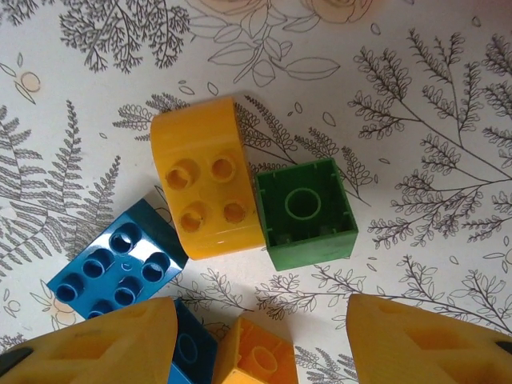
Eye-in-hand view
Give me the in-plane correction for aiming the gripper at the green brick near (306, 212). Answer in cm.
Right 1.7 cm / up 1.4 cm
Forward gap along the approach axis between gripper tips and the blue brick near (116, 268) (cm)?
2.9 cm
The gripper needs to line up with the orange brick near (206, 186); what side-to-side move does that take (cm)?
Left 1.9 cm
Left of the end effector or right of it, where's the blue brick near (116, 268)?
Left
wrist cam says up or down from the tool axis for the orange brick near (206, 186)?
Up
What advance is still needed to bring the fingertips level with the orange brick near (206, 186) (cm)?
3.3 cm
What distance along the pointing axis separates the jaws from the green brick near (306, 212) (cm)?
3.6 cm
